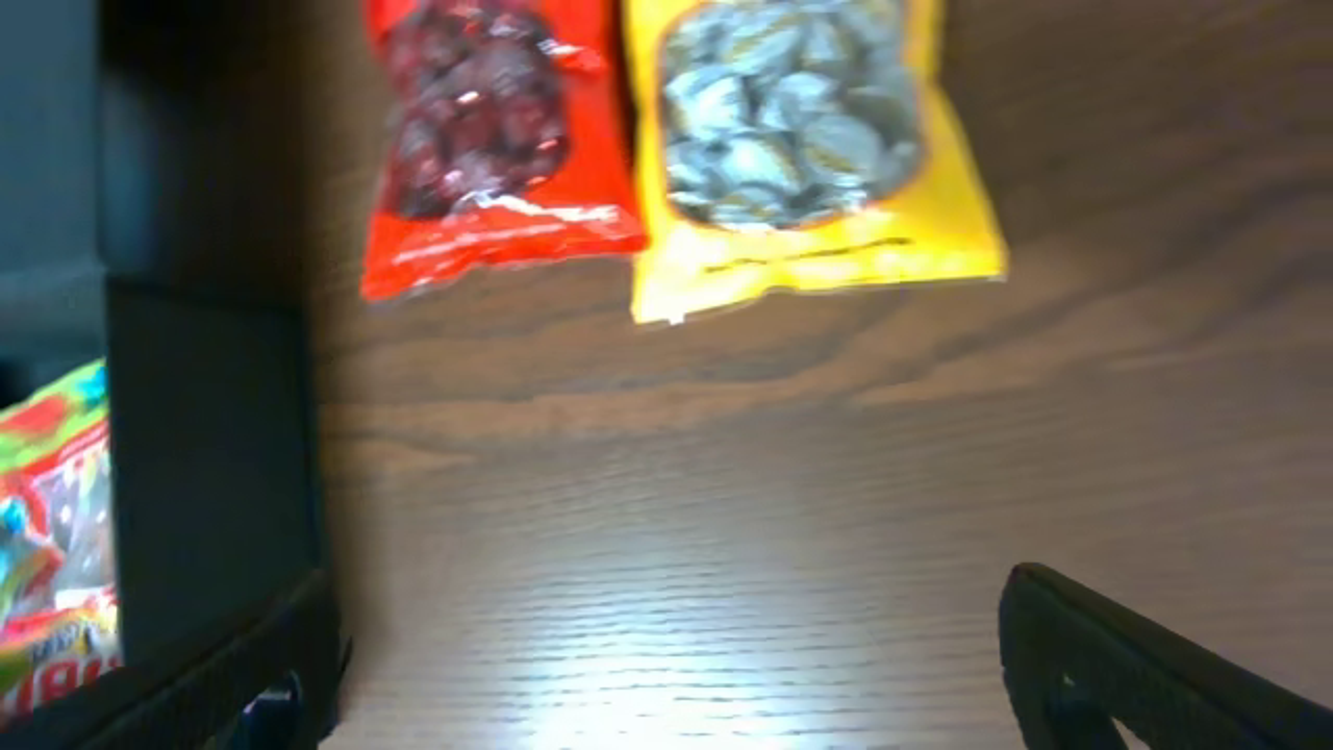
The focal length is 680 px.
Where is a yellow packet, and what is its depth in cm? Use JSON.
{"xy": [813, 194], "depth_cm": 20.1}
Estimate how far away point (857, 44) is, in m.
0.20
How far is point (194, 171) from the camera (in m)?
0.31
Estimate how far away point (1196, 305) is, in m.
0.19
